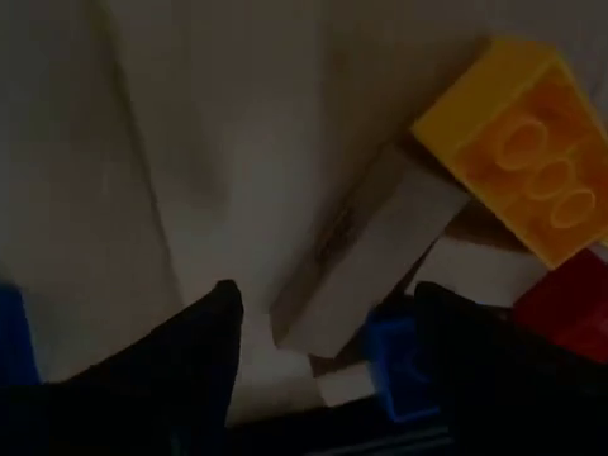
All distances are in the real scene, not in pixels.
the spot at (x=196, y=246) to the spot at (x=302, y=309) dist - 4.0 cm
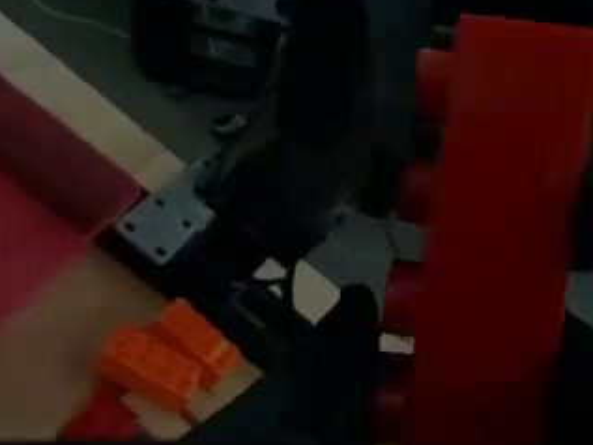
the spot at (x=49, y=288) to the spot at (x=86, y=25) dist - 226.2 cm
